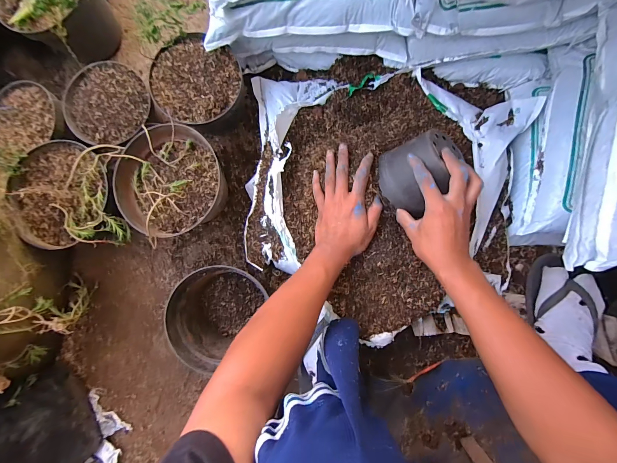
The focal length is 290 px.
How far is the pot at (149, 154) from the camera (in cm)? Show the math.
Endpoints: (112, 186), (227, 186)
Real size ≈ 21.5 cm
Apparent size = 227 − 112 = 115 px
Distance = focal length × real size ÷ apparent size = 290 × 21.5 ÷ 115 = 54.2 cm
